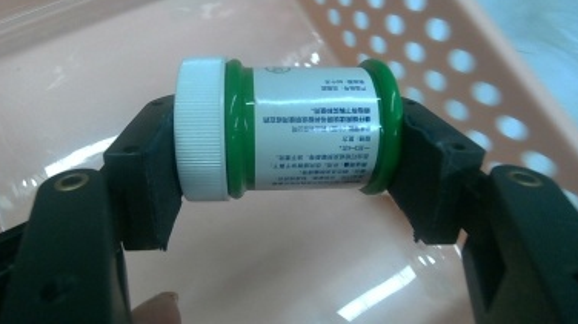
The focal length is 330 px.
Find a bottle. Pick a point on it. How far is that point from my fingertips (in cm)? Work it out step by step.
Where the fingertips would meet: pixel (277, 125), depth ≈ 10.8 cm
Bottle: pixel (283, 128), depth ≈ 8.0 cm
Forward = object depth - fingertip depth = 8.0 - 10.8 = -2.8 cm
Right of the fingertips ≈ 0.0 cm
Down from the fingertips ≈ 0.2 cm
Total distance = sqrt(forward^2 + right^2 + down^2) = sqrt((-2.8)^2 + 0.0^2 + 0.2^2) = 2.8 cm
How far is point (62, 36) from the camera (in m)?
0.184
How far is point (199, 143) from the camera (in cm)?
7.7
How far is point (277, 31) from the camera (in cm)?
19.9
